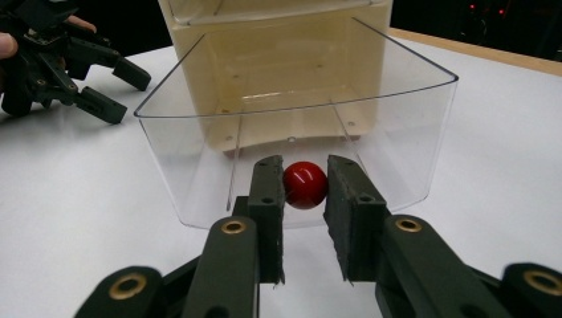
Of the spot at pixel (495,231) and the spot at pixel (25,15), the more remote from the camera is the spot at pixel (25,15).
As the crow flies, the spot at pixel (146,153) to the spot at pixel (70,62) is 6.6 inches.
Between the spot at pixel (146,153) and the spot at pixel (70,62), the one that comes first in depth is the spot at pixel (146,153).
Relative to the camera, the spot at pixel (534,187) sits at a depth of 7.0 inches.
